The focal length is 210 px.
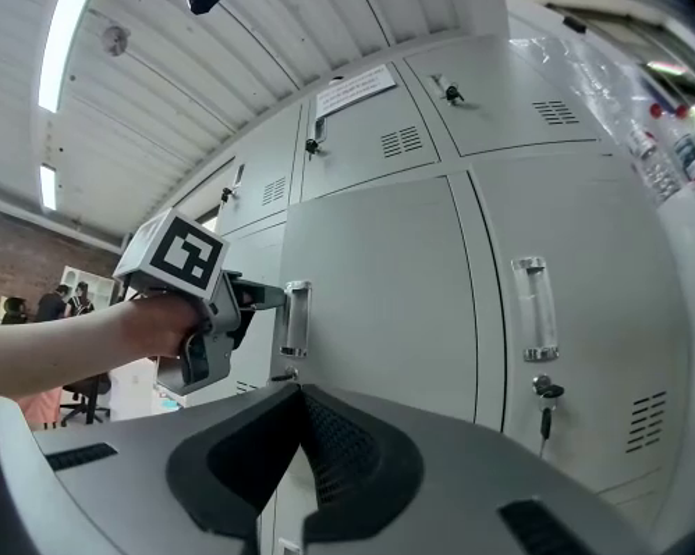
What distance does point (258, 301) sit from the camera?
229 millimetres

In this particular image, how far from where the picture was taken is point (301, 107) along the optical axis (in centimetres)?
52.1

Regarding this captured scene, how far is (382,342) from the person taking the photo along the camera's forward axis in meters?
0.261

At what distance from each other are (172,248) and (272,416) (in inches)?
6.01

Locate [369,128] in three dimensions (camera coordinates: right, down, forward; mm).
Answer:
(55, -299, 380)

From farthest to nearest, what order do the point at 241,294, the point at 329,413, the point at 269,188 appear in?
1. the point at 269,188
2. the point at 241,294
3. the point at 329,413

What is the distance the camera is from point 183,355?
15.7 cm

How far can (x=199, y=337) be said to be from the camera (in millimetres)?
165

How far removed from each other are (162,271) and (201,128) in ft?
6.827

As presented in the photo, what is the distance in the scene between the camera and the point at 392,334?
26.0 centimetres

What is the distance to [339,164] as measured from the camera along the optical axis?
1.256 feet

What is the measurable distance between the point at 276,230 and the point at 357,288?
0.219 metres

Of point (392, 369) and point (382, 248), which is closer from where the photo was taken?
point (392, 369)

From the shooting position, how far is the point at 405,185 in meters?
0.312

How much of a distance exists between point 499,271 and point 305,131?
20.43 inches

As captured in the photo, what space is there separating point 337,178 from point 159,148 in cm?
225.2

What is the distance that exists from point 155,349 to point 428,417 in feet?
0.706

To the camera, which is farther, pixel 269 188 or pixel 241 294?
pixel 269 188

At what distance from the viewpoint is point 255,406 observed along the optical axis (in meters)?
0.074

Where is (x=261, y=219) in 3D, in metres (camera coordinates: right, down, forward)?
(-0.191, -0.134, 0.436)

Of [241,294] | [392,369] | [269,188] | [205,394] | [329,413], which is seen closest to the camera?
[329,413]

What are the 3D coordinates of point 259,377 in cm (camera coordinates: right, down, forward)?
(-14.4, 17.3, 31.6)

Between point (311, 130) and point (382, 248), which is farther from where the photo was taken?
point (311, 130)
